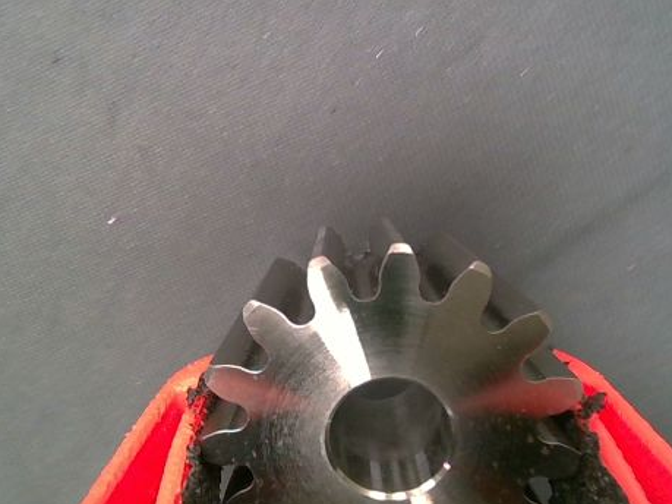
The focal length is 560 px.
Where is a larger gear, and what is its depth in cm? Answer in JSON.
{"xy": [388, 421], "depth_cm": 8.2}
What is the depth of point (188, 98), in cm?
12.1
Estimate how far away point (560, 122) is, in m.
0.125
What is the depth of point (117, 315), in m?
0.130
